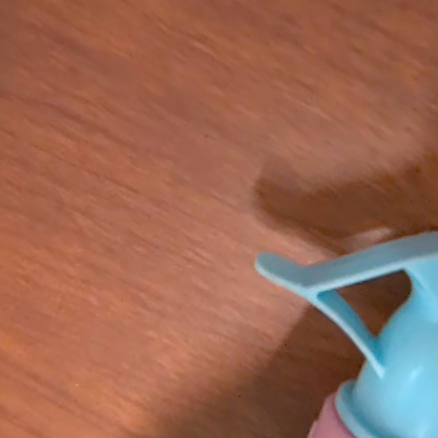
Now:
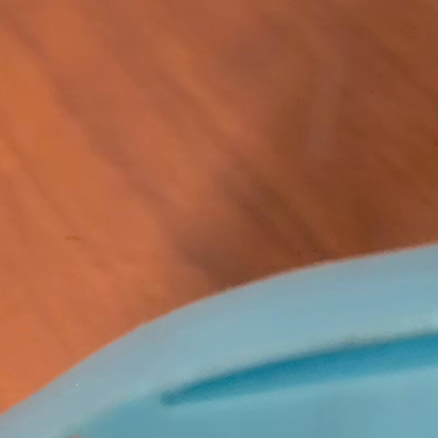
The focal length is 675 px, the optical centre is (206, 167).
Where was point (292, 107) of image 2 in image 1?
out of view
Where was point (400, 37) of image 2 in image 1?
out of view
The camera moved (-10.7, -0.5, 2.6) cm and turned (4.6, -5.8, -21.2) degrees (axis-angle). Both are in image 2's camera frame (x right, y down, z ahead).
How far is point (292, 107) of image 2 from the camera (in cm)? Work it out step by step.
Match in image 1: out of view, so can't triangulate
Depth by eye ≈ 16.1 cm
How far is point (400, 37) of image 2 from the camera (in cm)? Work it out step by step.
Match in image 1: out of view, so can't triangulate
Depth by eye ≈ 14.7 cm
